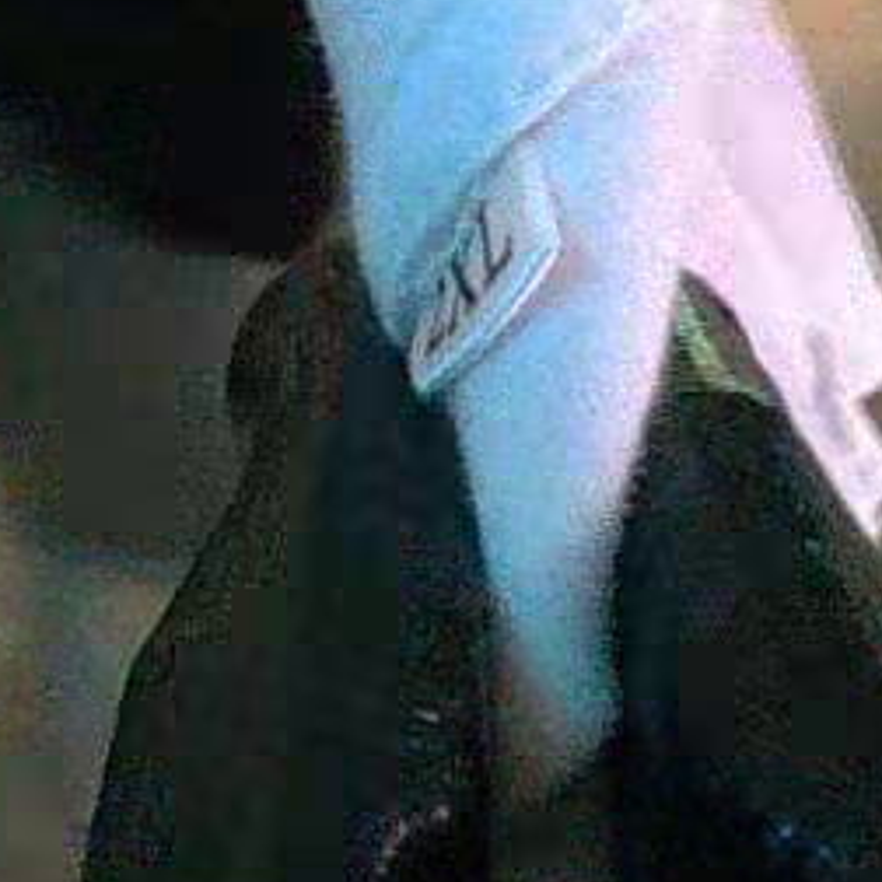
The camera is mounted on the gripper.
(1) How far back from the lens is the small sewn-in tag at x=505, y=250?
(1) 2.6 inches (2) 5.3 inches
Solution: (1) 2.6 inches
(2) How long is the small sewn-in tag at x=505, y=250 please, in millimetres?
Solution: 12 millimetres
